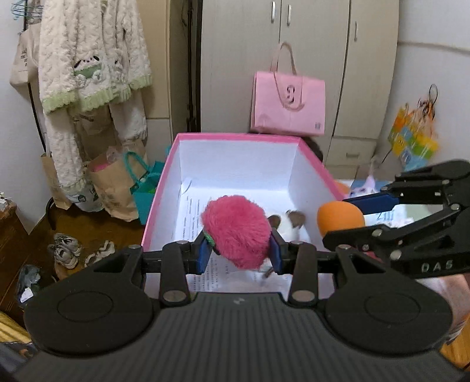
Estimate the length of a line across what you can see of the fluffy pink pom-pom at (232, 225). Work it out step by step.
Physical span: about 4.9 cm
Opposite edges: (206, 205), (267, 251)
Span in pixels = sqrt((267 - 206)^2 + (251 - 205)^2) = 76 px
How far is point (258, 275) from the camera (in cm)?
25.2
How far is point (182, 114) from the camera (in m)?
1.186
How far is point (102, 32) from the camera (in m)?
0.550
